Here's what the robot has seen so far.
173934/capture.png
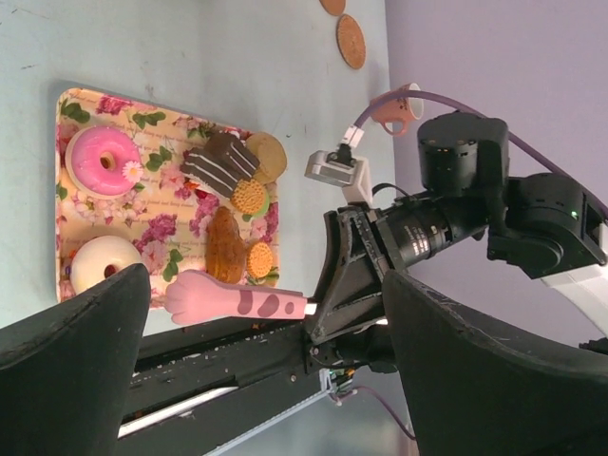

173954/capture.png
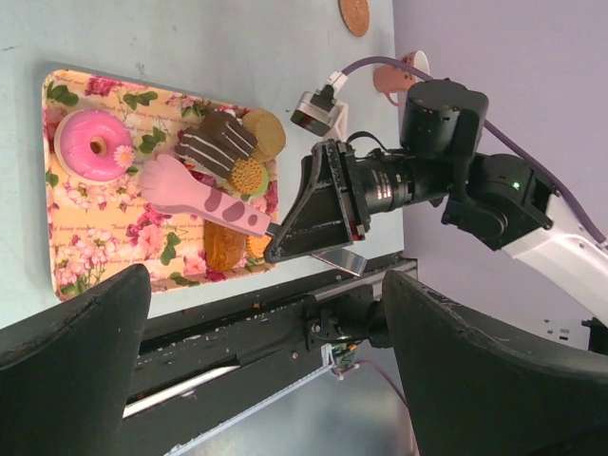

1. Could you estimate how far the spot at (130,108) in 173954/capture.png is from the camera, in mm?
Roughly 403 millimetres.
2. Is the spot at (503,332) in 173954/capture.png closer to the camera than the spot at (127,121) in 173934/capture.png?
Yes.
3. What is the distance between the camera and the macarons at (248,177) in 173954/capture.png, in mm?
Roughly 508 millimetres.
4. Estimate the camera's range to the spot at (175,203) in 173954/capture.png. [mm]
Roughly 358 millimetres.
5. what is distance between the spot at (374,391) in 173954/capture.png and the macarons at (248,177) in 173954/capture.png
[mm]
Roughly 519 millimetres.
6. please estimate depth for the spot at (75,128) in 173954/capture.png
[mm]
Roughly 333 millimetres.
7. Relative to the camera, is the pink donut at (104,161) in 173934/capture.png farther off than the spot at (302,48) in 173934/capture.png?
No.
